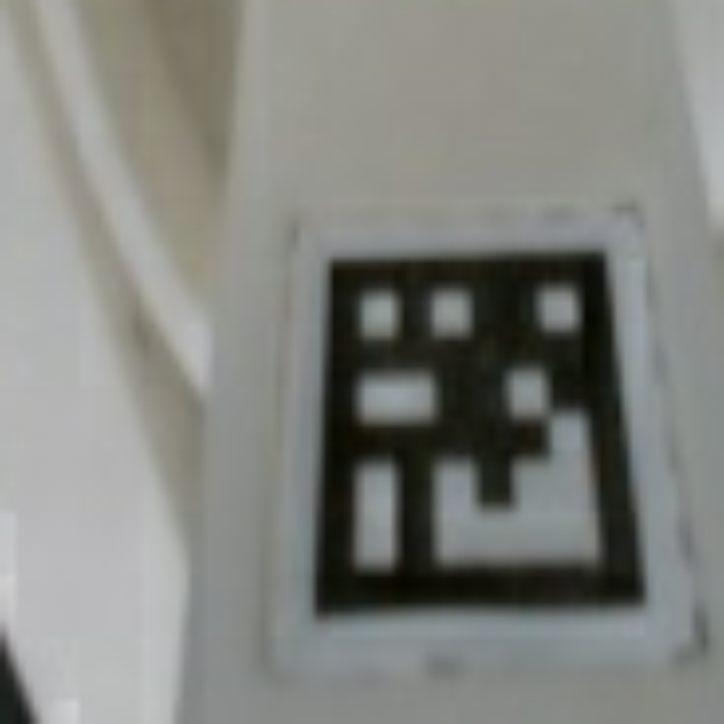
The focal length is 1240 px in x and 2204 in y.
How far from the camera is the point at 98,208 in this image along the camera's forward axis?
0.12 metres

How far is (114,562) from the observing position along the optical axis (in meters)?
0.13

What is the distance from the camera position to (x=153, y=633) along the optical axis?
126 millimetres

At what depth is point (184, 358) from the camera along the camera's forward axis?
4.74 inches

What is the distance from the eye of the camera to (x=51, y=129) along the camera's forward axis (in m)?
0.12

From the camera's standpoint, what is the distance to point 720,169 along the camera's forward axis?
129 mm

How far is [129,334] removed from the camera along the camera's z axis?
122mm

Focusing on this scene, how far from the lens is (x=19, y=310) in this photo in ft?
0.40

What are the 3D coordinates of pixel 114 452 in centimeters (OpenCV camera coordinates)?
(-2.4, 0.5, 12.3)

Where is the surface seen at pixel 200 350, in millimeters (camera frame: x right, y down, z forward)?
(-16, -1, 120)

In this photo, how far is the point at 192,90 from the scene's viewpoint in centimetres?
13.2
